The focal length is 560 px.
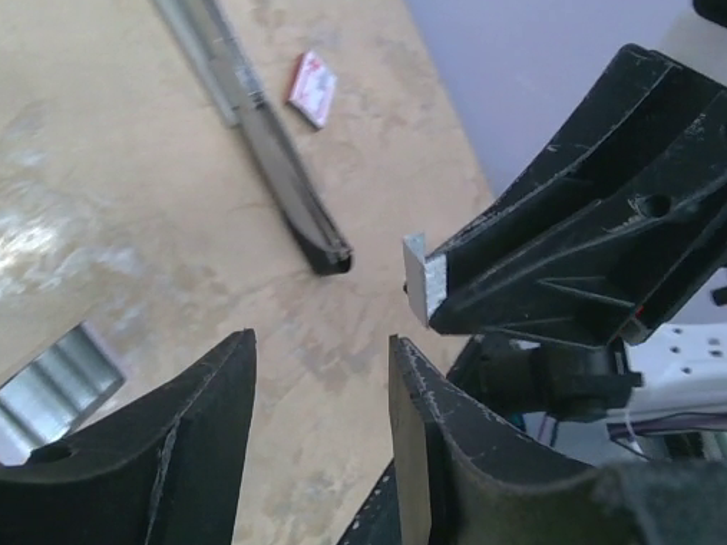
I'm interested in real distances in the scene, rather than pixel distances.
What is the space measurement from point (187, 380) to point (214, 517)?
0.025m

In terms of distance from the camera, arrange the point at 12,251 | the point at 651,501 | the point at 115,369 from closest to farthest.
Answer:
the point at 651,501
the point at 12,251
the point at 115,369

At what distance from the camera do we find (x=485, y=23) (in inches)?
27.94

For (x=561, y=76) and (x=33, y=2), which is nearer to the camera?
(x=33, y=2)

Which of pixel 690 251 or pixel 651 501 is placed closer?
pixel 651 501

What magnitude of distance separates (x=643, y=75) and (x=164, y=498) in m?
0.200

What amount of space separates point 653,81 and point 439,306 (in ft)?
0.359

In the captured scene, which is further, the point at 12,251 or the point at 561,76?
the point at 561,76

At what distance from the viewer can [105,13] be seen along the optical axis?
1.153 feet

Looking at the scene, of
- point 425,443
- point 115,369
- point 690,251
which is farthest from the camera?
point 115,369

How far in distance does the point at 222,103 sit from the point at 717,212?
329mm

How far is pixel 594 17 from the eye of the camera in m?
0.653

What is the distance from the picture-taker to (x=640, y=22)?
63.4 centimetres

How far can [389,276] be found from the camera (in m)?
0.524

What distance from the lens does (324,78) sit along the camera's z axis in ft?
1.655

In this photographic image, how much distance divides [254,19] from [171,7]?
0.095 m

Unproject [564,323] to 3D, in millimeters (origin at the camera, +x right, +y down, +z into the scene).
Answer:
(72, 18, 201)

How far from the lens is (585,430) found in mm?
767

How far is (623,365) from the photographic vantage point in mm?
484

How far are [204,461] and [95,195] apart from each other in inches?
10.56

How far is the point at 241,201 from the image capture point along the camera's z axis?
0.403 meters

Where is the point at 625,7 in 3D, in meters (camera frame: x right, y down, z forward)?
(0.302, -0.305, 0.635)

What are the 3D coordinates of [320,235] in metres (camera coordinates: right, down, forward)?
(-0.033, -0.028, 0.424)
